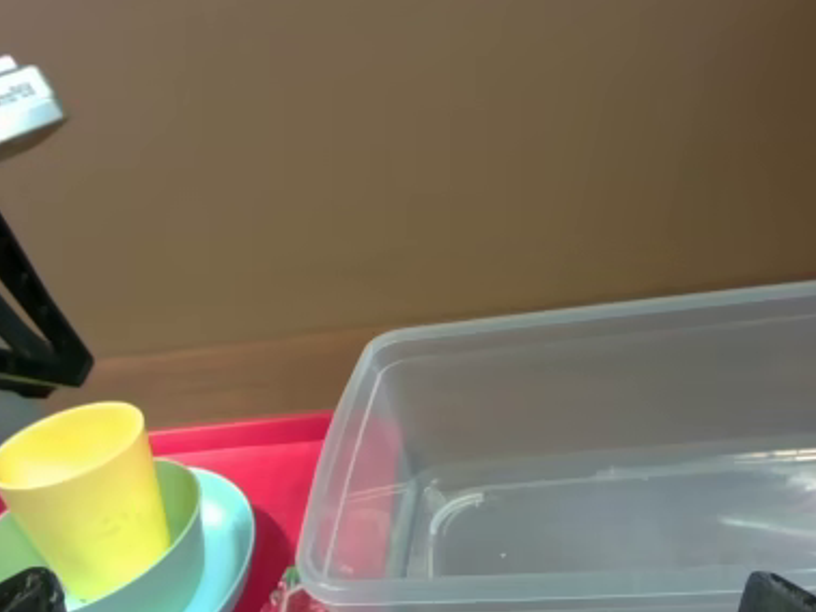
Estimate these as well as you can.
I want to add a text label beside the yellow cup on its side away from the gripper. Should it go to the right or left of the yellow cup?
left
Should a hand pushing the yellow cup toward the gripper rest on its left side, camera's view?
yes
